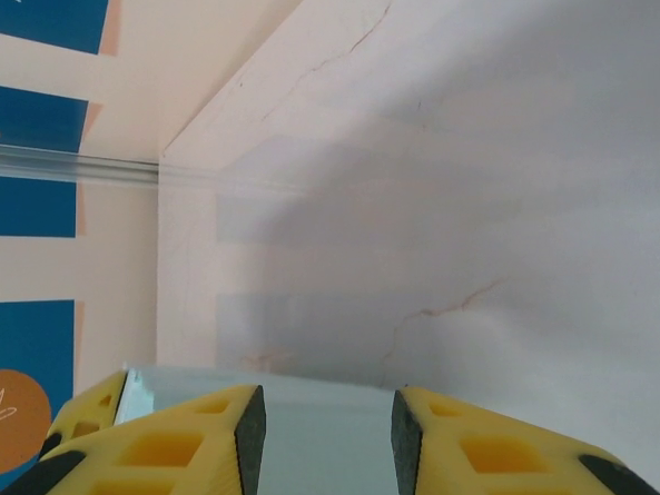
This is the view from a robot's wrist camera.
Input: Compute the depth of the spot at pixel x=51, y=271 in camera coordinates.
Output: 73.1 cm from the camera.
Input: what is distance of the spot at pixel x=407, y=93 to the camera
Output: Estimated at 23.1 cm.
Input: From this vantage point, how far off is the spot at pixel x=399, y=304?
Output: Close to 23.4 cm.
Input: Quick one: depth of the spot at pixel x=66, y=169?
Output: Looks like 74.5 cm.
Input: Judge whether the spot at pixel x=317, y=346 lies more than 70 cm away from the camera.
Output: No
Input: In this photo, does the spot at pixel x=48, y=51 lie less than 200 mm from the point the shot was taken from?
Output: No
